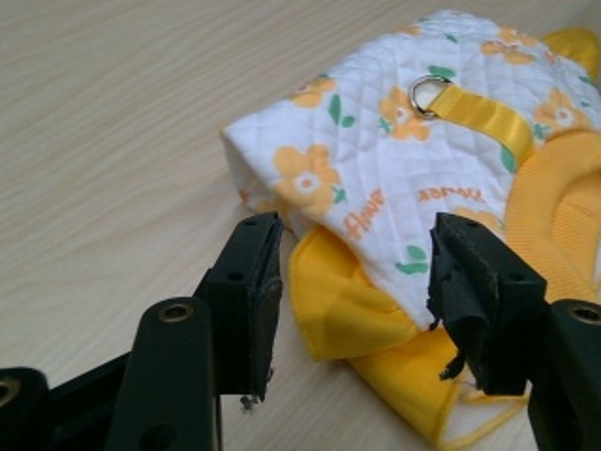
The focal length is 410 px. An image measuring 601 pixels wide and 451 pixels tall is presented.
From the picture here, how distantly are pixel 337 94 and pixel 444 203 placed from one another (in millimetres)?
63

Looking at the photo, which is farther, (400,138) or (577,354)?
(400,138)

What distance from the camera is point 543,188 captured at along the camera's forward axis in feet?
0.55

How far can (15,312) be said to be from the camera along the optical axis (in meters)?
0.16

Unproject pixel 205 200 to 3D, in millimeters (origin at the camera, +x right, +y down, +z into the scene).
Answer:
(-44, -12, 196)

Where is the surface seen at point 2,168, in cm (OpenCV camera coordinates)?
(-14.3, -2.8, 20.3)

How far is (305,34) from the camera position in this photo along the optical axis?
283 mm

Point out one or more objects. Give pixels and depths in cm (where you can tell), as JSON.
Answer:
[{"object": "metal ring", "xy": [427, 91]}, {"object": "yellow strap", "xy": [491, 117], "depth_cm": 17.7}]

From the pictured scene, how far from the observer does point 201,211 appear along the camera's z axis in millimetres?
192

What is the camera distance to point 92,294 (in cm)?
16.7

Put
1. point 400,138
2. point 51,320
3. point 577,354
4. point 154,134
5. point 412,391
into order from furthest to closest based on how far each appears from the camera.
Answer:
point 154,134, point 400,138, point 51,320, point 412,391, point 577,354

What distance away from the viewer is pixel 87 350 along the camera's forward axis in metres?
0.15

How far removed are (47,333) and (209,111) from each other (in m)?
0.14

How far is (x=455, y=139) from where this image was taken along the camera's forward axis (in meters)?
0.18

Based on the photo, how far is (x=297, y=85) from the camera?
249 mm

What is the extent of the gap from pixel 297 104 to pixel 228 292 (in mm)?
110

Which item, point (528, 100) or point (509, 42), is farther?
point (509, 42)
